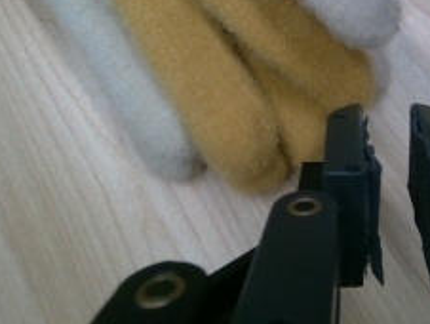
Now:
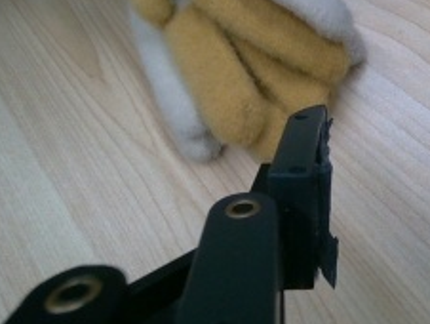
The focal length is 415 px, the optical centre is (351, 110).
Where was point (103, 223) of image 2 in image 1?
[45, 243]
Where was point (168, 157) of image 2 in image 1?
[140, 161]
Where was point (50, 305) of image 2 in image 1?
on the gripper
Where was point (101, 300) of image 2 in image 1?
on the gripper
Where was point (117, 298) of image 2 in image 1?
on the gripper
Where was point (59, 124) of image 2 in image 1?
out of view
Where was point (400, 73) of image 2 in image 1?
out of view
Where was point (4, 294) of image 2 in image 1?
out of view
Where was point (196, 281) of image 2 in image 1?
on the gripper
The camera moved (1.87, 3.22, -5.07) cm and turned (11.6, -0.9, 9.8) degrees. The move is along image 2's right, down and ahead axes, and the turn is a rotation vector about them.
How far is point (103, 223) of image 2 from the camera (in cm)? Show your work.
Same point in image 1: (45, 243)
Lens distortion: small
Corrected for the turn = (45, 243) rotated by (-11.6, 0.9, -9.8) degrees = (60, 398)
Shift in y = 398 - 223 = 175 px
Pixels from centre = 398 - 110 = 288 px
Depth = (focal length * move down - pixels from centre * move ahead) / shift = (415 * 3.22 - 288 * (-5.07)) / 175 = (1336.3 - (-1460.16)) / 175 = 2796.46 / 175 = 16.0 cm
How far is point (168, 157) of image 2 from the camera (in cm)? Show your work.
Same point in image 1: (140, 161)
Lens distortion: small
Corrected for the turn = (140, 161) rotated by (-11.6, 0.9, -9.8) degrees = (156, 286)
Shift in y = 286 - 157 = 129 px
Pixels from centre = 286 - 110 = 176 px
Depth = (focal length * move down - pixels from centre * move ahead) / shift = (415 * 3.22 - 176 * (-5.07)) / 129 = (1336.3 - (-892.32)) / 129 = 2228.62 / 129 = 17.3 cm
